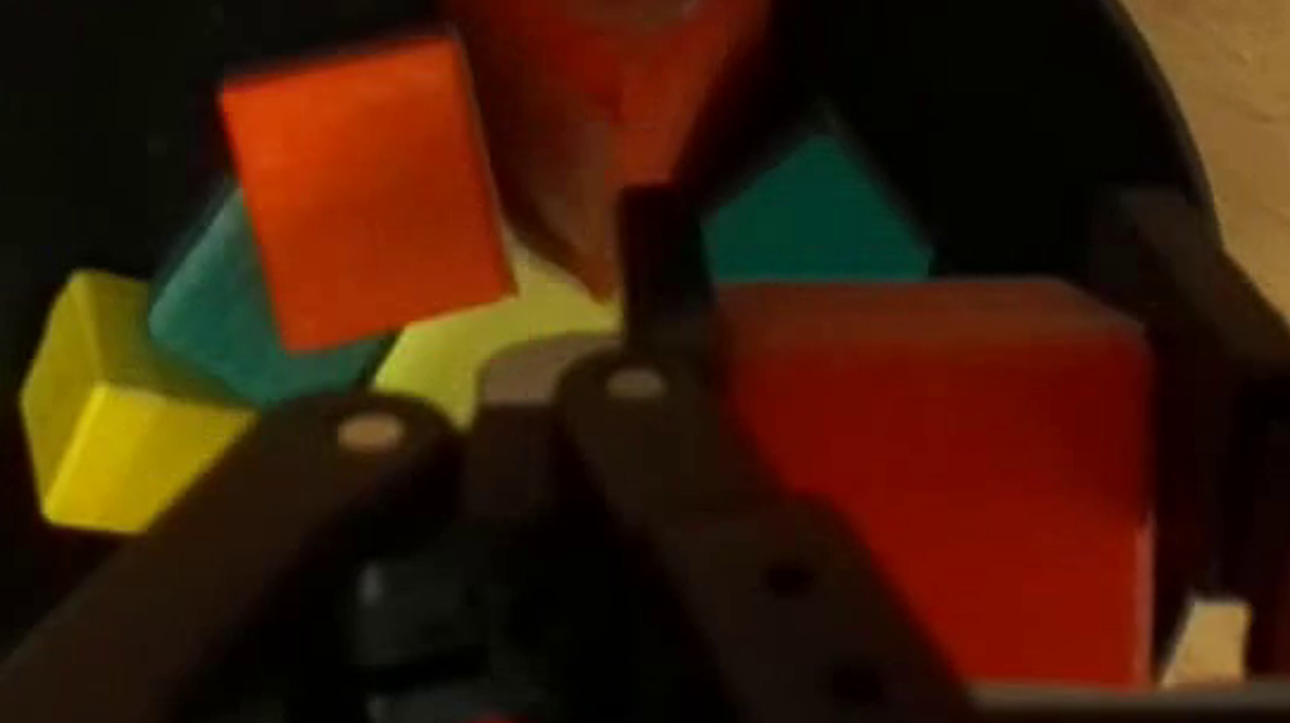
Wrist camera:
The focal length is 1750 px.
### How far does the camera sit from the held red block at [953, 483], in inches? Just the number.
6.0

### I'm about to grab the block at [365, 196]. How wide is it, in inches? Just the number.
1.1

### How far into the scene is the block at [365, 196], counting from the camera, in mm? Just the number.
203

